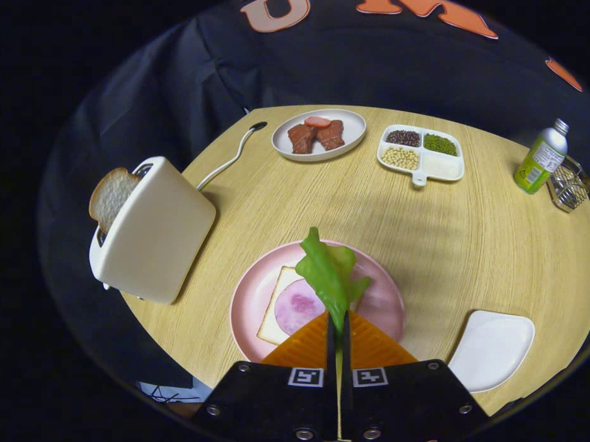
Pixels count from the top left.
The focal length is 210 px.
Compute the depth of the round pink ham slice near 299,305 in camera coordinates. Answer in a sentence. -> The round pink ham slice near 299,305 is at a depth of 212 mm.
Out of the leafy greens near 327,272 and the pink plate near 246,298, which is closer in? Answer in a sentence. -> Of the pink plate near 246,298 and the leafy greens near 327,272, the one nearer the lens is the leafy greens.
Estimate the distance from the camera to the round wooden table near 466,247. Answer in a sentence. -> From the lens, the round wooden table near 466,247 is about 206 mm away.
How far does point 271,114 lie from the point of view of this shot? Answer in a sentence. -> The range from the camera to point 271,114 is 607 mm.
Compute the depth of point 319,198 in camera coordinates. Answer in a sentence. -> The picture puts point 319,198 at a depth of 332 mm.
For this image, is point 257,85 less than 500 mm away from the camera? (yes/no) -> no
